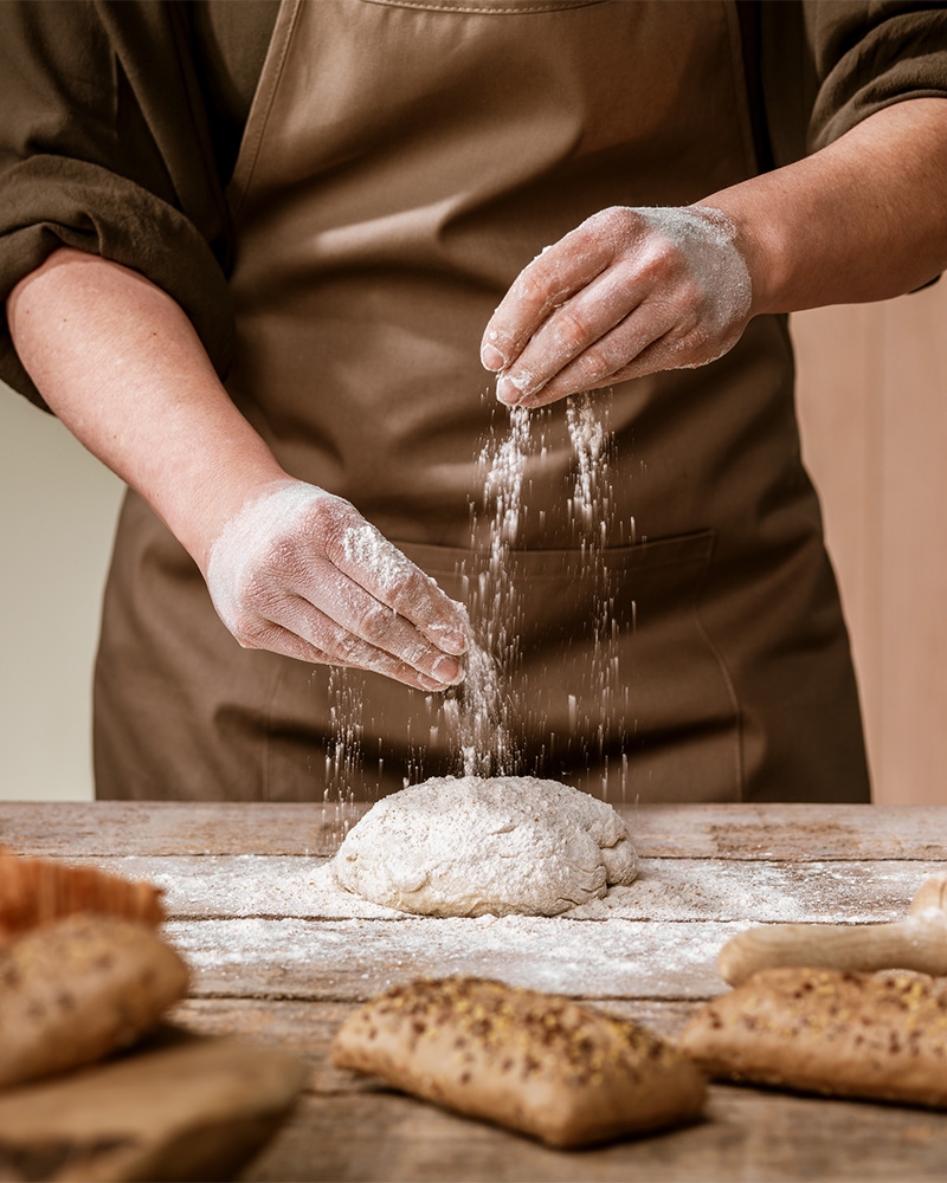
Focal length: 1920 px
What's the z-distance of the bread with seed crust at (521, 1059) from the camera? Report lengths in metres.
0.775m.
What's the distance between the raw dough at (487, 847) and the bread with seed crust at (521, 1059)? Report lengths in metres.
0.304m.
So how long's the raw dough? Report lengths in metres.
0.165m.
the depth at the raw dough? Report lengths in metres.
1.076m.
